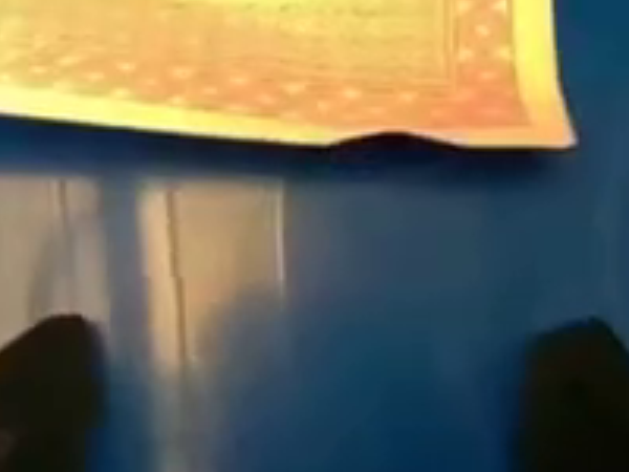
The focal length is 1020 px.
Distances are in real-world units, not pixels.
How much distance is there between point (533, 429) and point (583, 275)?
0.068 ft

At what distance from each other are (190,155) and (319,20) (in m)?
0.021

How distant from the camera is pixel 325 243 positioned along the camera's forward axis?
0.374 ft

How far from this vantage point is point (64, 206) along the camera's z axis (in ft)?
0.376

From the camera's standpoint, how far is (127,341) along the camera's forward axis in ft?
0.367

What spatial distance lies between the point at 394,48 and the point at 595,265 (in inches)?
1.27

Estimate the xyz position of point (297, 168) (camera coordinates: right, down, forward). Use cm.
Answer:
(-0.2, -0.8, 11.6)

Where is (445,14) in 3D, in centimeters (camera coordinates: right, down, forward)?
(1.4, -2.5, 11.6)

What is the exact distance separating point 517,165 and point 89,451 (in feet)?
0.185

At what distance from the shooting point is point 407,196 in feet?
0.377

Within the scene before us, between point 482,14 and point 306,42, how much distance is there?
2.0 cm

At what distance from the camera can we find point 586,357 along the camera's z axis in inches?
3.92

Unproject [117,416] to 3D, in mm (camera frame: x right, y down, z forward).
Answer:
(-22, 20, 110)

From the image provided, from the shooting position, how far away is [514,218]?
114 mm

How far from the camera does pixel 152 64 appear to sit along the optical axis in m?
0.110

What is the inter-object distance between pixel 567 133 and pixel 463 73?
0.013m

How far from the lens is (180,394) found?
111 mm

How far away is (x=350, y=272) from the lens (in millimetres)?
113
